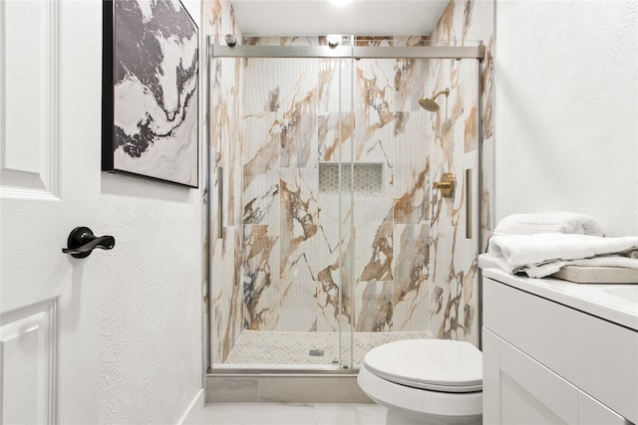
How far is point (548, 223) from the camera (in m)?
1.051
